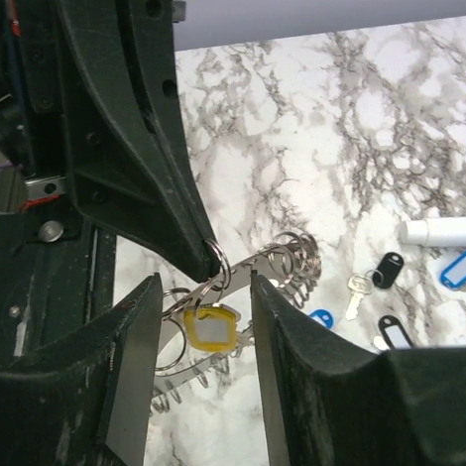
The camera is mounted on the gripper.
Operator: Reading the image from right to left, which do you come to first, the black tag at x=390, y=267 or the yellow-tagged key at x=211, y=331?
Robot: the black tag
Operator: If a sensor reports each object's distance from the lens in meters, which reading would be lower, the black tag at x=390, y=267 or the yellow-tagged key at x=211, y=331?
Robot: the yellow-tagged key
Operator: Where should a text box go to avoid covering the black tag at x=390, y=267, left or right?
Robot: left
